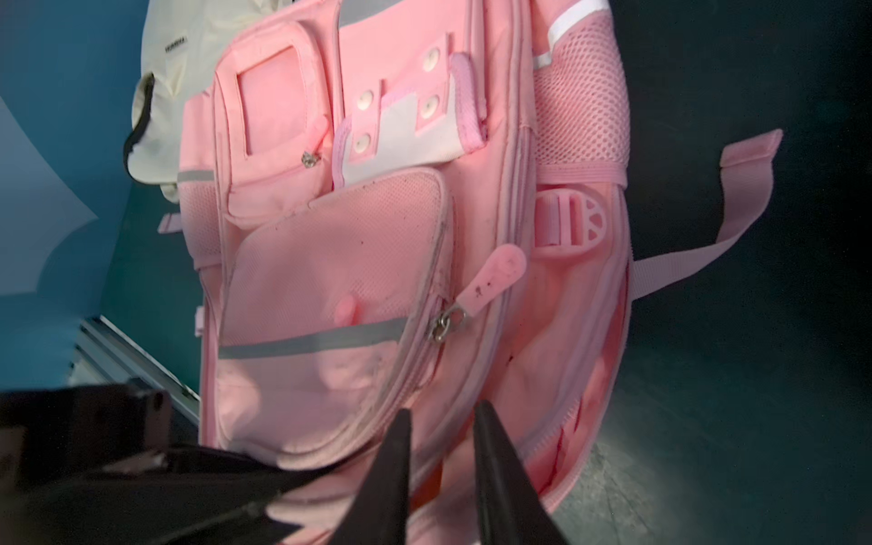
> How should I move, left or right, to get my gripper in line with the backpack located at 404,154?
left
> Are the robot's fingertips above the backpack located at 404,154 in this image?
no
